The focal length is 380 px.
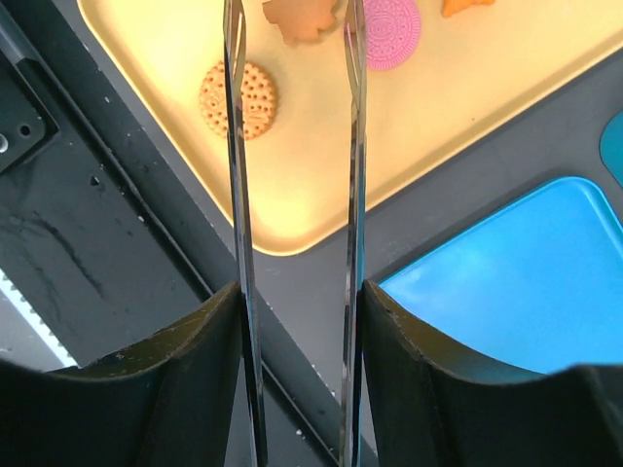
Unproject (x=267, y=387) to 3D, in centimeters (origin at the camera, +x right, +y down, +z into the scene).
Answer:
(-3.5, 11.9, 29.9)

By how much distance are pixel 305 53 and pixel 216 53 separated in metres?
0.056

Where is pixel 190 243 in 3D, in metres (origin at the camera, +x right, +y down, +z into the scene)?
(-0.092, 0.005, 0.290)

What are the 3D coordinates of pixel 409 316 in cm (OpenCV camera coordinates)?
(2.7, 2.2, 10.5)

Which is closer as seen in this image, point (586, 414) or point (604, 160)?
point (586, 414)

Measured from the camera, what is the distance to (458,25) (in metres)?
0.224

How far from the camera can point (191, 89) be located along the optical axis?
24.3cm

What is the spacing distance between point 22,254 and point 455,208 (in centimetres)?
31.0

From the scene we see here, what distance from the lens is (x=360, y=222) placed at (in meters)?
0.254

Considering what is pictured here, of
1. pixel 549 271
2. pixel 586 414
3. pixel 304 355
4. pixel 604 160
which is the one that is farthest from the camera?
pixel 304 355

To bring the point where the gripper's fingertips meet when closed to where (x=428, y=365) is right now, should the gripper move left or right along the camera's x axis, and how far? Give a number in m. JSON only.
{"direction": "right", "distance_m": 0.026}

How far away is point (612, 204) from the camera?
244 millimetres

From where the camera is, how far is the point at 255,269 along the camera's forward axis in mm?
273

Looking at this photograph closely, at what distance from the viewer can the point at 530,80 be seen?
0.228m

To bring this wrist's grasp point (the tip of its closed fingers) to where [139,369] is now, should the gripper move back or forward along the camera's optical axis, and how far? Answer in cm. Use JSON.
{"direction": "back", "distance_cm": 8.2}

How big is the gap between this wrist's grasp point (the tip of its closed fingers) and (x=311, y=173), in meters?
0.120

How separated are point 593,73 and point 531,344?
18.1 centimetres

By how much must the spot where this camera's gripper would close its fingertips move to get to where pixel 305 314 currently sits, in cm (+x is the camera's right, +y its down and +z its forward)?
(-0.1, 3.7, 12.9)

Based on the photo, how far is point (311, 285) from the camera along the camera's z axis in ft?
0.894

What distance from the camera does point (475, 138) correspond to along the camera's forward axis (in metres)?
0.230

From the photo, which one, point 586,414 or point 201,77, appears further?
point 201,77

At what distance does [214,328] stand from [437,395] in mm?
57

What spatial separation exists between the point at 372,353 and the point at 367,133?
163 millimetres

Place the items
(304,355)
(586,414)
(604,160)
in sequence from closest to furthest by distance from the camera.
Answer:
(586,414) → (604,160) → (304,355)

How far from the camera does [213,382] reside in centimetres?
9.4

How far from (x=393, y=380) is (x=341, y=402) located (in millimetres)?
227
